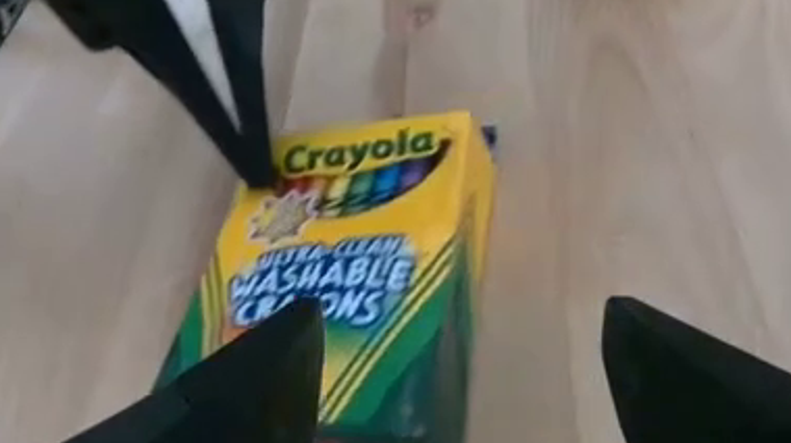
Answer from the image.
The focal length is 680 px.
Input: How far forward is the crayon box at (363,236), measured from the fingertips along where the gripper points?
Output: ~7.3 cm.
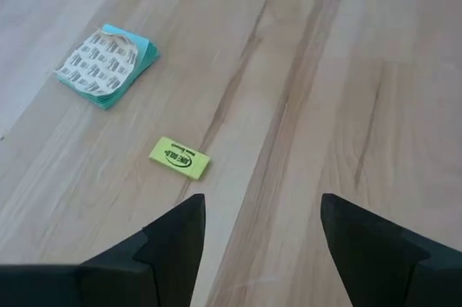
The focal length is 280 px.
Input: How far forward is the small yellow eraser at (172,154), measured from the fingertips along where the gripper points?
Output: ~11.0 cm.
